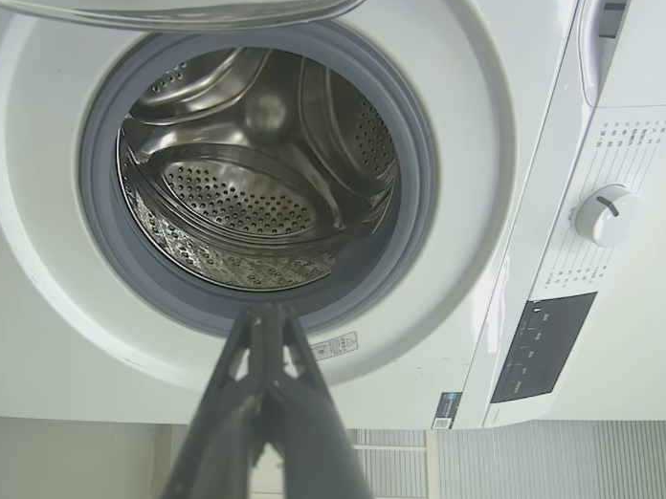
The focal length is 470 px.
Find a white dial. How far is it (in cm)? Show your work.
Position in the image: (607, 216)
Edges: (586, 238), (633, 192)
Size in pixels = sqrt((633 - 586)^2 + (238 - 192)^2) = 66 px
Actual size ≈ 5.8 cm
Depth = focal length * actual size / size in pixels = 470 * 5.8 / 66 = 41.3 cm
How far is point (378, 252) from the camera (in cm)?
49.6
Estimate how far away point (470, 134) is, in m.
0.414
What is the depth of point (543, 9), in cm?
35.1
